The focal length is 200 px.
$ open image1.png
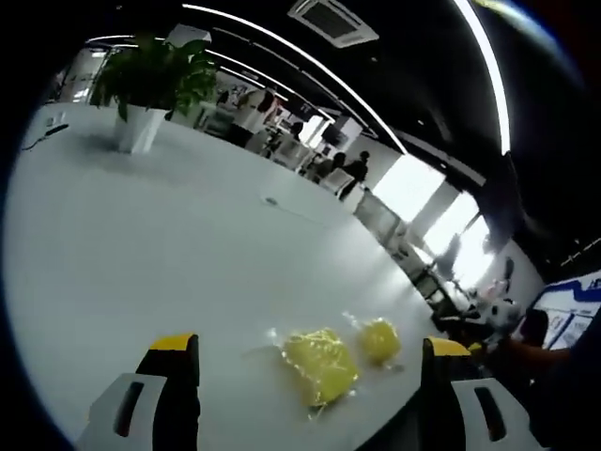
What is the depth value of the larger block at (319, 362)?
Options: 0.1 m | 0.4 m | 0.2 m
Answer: 0.2 m
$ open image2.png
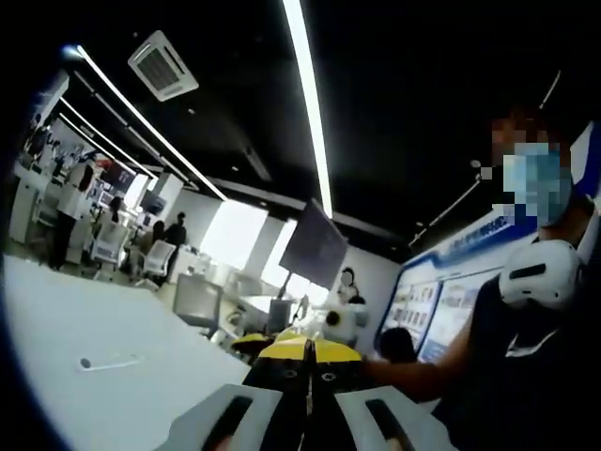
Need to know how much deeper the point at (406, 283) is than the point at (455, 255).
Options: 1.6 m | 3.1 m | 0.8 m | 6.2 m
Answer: 1.6 m
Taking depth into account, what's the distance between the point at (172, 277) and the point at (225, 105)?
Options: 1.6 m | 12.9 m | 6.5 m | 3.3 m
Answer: 3.3 m
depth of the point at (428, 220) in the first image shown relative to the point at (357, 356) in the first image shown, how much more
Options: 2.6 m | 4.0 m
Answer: 4.0 m
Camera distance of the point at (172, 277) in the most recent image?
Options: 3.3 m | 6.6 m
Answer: 3.3 m
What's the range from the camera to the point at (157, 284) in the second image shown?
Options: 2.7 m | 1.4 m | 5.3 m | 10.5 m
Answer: 2.7 m
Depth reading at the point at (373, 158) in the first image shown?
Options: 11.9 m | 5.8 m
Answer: 5.8 m
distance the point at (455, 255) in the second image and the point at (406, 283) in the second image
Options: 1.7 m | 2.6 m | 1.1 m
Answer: 1.7 m
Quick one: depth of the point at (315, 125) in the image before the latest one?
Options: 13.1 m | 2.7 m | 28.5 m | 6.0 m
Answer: 6.0 m
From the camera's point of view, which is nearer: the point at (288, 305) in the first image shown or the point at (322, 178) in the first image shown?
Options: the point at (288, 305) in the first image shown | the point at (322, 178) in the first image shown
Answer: the point at (288, 305) in the first image shown
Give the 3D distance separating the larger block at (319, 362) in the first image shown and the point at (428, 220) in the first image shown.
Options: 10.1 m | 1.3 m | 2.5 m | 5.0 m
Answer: 5.0 m
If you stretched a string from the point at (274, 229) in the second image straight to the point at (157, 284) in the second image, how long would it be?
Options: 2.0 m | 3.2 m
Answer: 3.2 m
